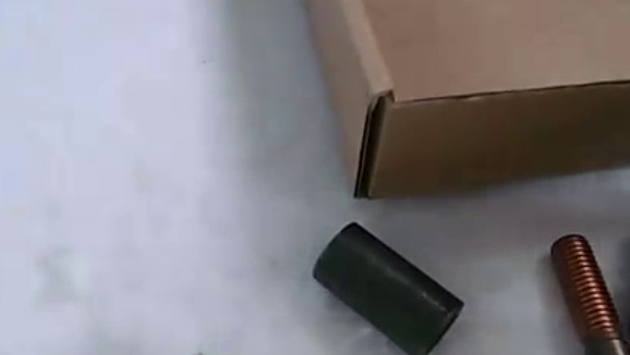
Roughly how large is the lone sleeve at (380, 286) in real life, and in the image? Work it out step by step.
Actual size ≈ 3.7 cm
Endpoints: (326, 246), (443, 334)
Size in pixels = √((443 - 326)² + (334 - 246)²) = 146 px
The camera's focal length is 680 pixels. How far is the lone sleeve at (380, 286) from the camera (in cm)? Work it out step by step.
Distance = focal length × actual size / size in pixels = 680 × 3.7 / 146 = 17.2 cm
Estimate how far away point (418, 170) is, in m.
0.187
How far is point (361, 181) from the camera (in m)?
0.191
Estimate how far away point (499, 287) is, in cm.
18.5
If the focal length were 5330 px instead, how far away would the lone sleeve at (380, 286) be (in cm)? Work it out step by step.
Distance = focal length × actual size / size in pixels = 5330 × 3.7 / 146 = 135.1 cm
